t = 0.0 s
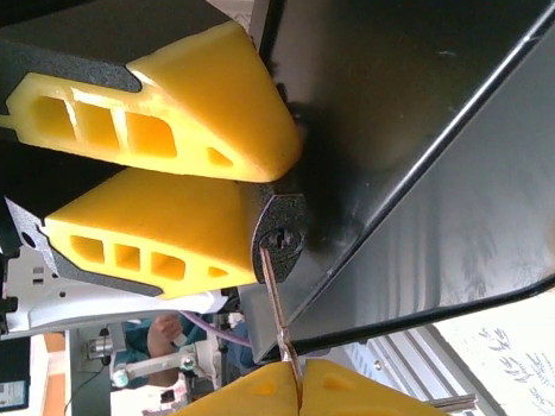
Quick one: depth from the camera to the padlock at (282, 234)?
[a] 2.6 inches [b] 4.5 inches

[b]

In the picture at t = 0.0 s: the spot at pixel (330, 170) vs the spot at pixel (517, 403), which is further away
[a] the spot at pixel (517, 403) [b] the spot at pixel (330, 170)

[a]

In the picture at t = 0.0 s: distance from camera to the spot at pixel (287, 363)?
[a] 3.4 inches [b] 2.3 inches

[a]

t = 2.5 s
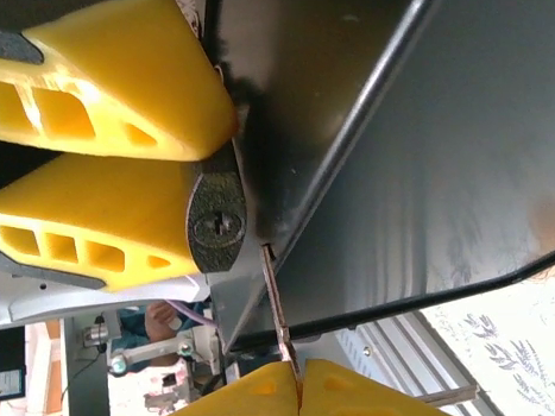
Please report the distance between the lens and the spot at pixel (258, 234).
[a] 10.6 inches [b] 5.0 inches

[b]

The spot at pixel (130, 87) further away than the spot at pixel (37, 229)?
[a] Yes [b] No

[b]

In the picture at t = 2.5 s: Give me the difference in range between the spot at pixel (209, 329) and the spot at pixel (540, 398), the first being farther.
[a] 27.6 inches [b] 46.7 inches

[b]

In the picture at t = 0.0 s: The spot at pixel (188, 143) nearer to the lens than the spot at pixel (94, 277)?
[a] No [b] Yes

[b]

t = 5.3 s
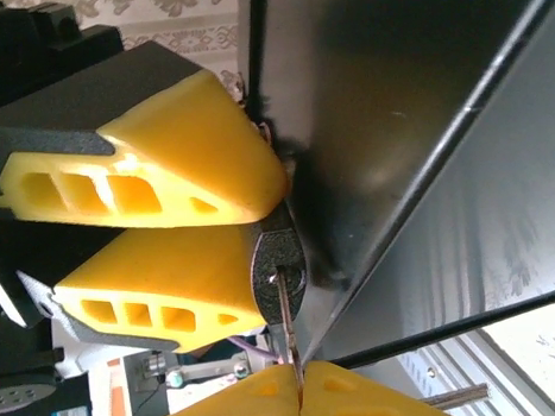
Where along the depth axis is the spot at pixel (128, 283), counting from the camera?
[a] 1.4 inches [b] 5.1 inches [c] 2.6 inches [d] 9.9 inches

[b]

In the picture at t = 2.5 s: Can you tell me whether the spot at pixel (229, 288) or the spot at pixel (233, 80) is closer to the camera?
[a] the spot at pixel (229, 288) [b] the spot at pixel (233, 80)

[b]

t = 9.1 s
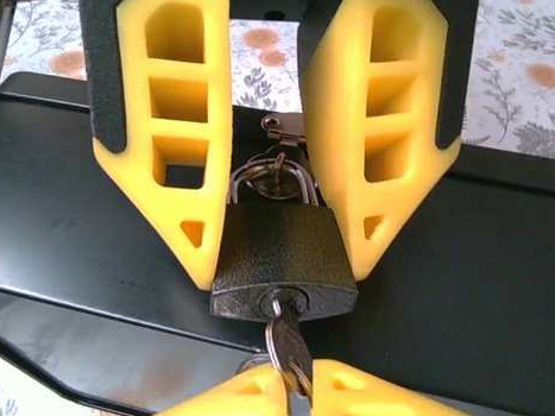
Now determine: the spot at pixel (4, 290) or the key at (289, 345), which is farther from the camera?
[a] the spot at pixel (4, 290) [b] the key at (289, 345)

[a]

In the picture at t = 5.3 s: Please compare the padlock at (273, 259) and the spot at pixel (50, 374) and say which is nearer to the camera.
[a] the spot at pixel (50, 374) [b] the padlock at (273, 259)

[b]

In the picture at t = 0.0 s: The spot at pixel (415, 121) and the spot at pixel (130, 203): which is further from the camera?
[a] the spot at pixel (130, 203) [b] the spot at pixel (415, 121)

[a]

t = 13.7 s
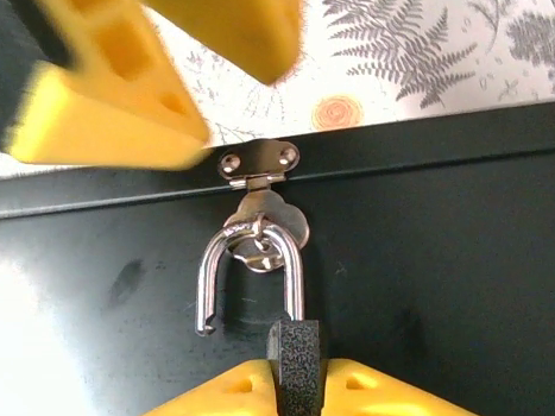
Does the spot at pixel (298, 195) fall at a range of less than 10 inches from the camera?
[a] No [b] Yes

[b]

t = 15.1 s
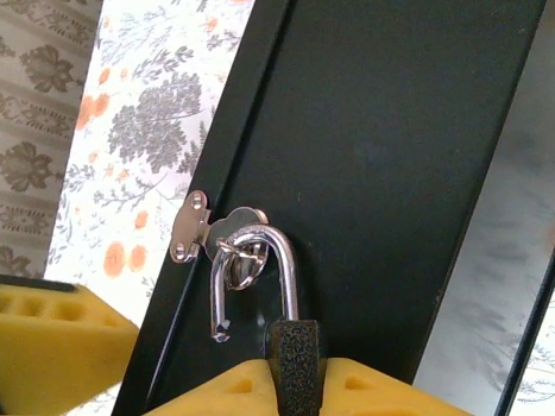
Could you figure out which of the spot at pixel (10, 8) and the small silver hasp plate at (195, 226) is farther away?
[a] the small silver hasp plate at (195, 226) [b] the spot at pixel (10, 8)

[b]

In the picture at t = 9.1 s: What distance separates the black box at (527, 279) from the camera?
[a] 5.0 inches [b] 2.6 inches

[a]

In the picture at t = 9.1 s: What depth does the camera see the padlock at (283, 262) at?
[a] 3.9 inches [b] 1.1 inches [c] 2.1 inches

[a]

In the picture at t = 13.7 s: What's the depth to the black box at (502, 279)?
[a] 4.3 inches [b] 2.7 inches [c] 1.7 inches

[a]

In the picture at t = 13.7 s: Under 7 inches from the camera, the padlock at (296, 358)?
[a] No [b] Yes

[b]

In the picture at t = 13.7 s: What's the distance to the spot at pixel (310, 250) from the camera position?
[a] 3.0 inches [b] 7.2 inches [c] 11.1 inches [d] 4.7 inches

[d]

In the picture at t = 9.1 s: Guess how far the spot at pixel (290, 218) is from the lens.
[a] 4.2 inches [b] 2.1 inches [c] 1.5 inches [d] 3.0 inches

[a]

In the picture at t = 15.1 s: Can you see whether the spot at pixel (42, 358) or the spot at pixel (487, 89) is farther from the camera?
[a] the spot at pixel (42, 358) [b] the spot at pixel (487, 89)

[a]

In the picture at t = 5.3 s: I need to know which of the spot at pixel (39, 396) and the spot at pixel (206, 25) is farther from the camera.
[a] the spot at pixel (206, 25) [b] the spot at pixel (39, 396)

[a]

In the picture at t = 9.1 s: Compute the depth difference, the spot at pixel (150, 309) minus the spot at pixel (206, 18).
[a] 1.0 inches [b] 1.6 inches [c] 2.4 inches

[b]

